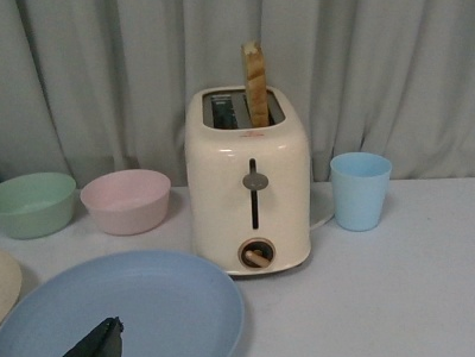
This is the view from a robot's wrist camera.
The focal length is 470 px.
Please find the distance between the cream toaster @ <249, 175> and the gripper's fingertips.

0.359 metres

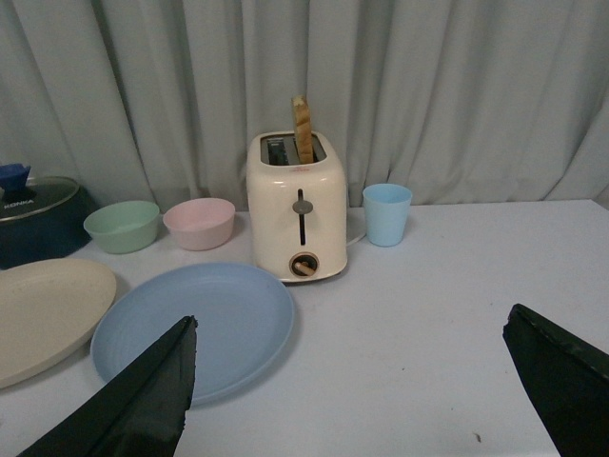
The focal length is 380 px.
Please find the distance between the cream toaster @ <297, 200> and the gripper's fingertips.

0.372 metres

